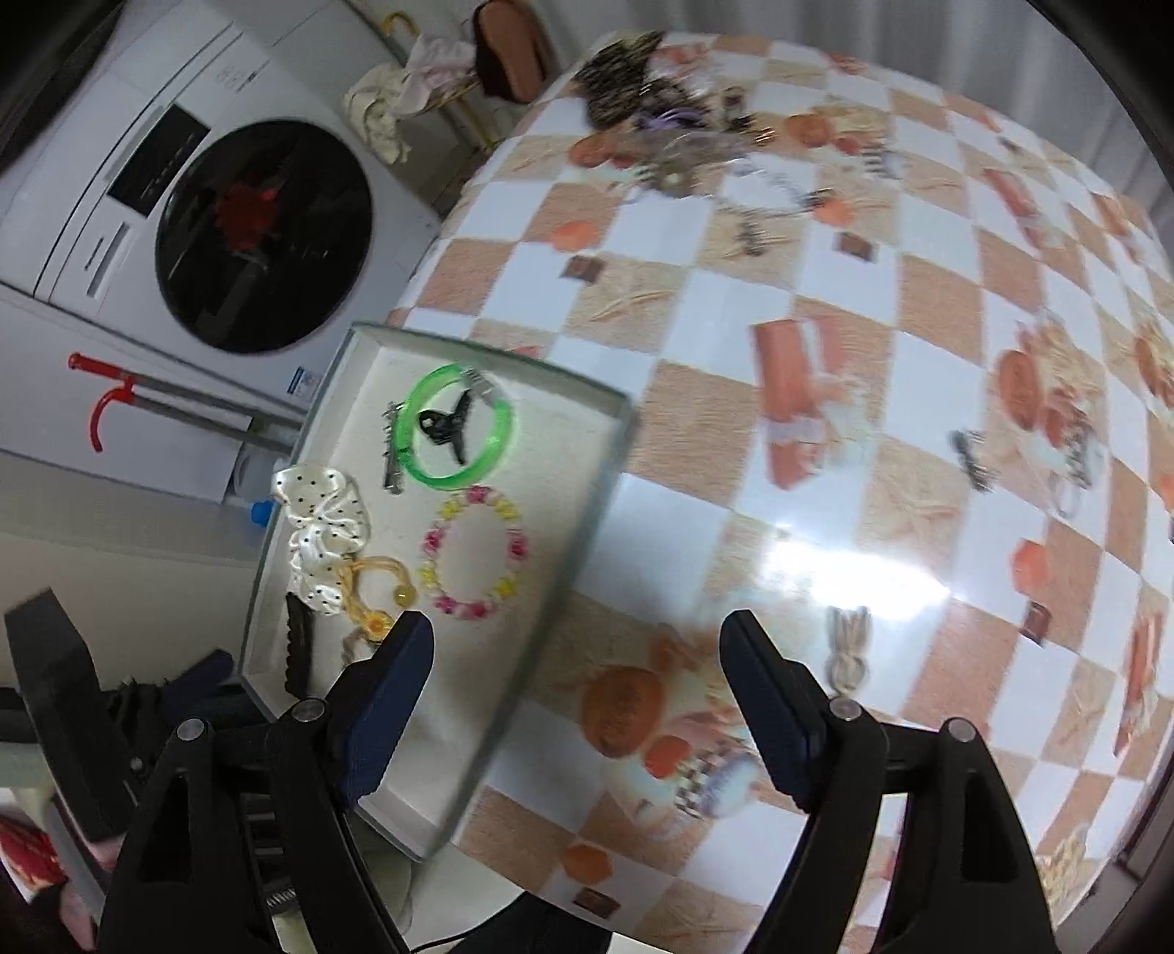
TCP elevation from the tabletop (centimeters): 10
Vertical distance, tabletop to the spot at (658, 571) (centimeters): 0
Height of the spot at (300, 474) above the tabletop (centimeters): 5
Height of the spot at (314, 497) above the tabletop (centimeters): 4
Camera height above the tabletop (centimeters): 22
